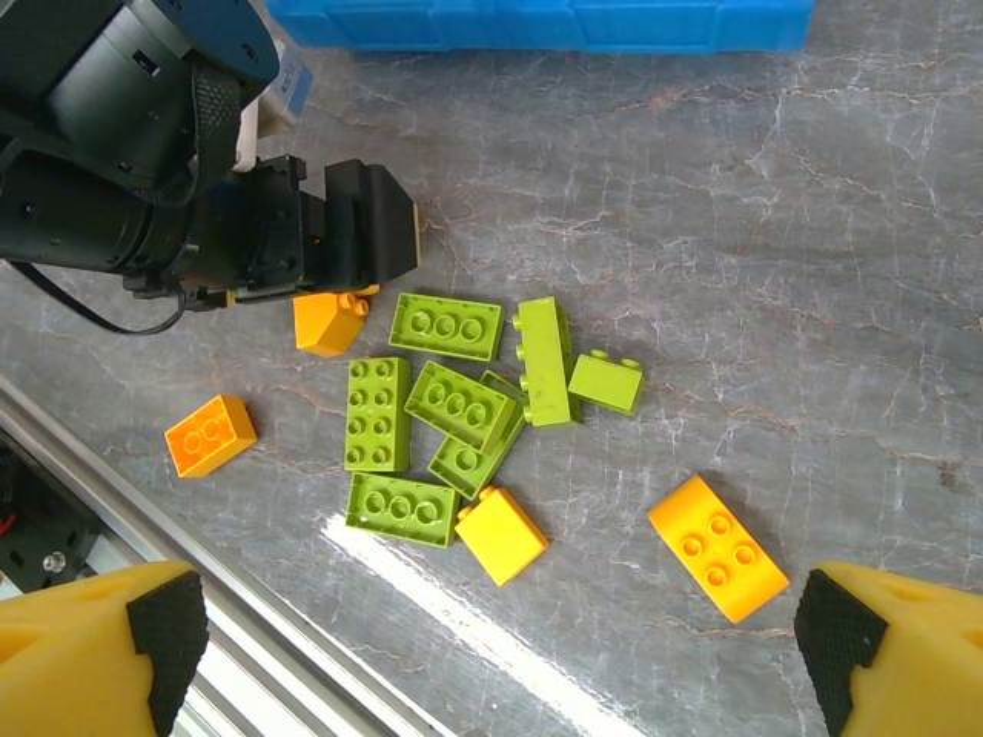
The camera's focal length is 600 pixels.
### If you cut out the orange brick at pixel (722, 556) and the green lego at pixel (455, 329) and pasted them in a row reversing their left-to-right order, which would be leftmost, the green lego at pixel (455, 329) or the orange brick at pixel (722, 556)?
the orange brick

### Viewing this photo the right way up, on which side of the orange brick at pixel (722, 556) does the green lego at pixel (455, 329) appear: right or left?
left

